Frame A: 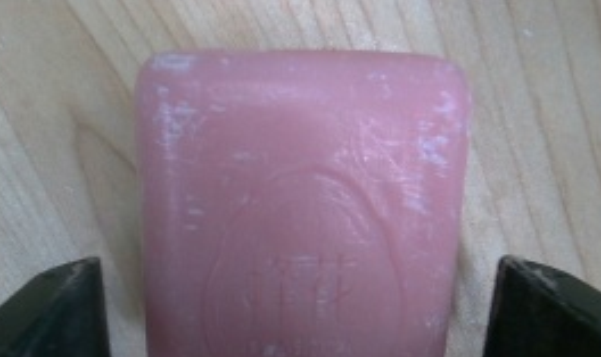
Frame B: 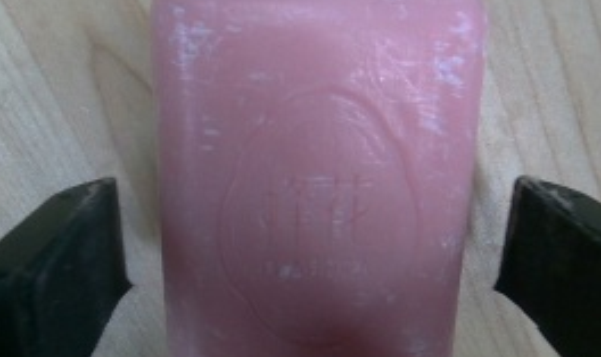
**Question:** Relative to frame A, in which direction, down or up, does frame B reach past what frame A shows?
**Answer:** Down

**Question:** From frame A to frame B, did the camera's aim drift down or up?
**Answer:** Down

